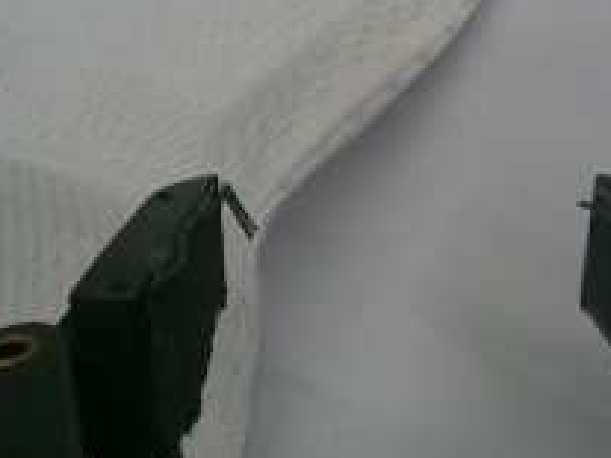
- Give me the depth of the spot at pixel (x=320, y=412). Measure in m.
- 0.146 metres.
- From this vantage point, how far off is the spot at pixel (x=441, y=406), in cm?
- 14.0 centimetres.
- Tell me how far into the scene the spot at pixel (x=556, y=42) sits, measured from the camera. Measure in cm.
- 17.2 centimetres.
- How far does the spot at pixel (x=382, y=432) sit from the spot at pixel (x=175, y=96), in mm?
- 117 millimetres.
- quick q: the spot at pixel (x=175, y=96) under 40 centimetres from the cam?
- Yes.
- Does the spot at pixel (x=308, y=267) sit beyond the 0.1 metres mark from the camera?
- Yes.
